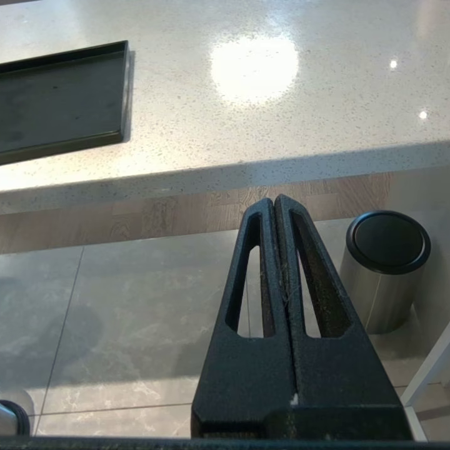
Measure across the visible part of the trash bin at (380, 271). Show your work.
Actual span ≈ 18.3 cm
Edge pixels: (342, 259), (417, 284)
Span in pixels = √((417 - 342)² + (284 - 259)²) = 79 px
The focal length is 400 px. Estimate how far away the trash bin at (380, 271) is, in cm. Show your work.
Depth = focal length × actual span / span in pixels = 400 × 18.3 / 79 = 92.7 cm
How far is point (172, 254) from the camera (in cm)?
134.9
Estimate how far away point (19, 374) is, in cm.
113.2
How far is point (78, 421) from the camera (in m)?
1.04
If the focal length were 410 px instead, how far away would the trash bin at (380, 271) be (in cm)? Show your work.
Depth = focal length × actual span / span in pixels = 410 × 18.3 / 79 = 95.0 cm
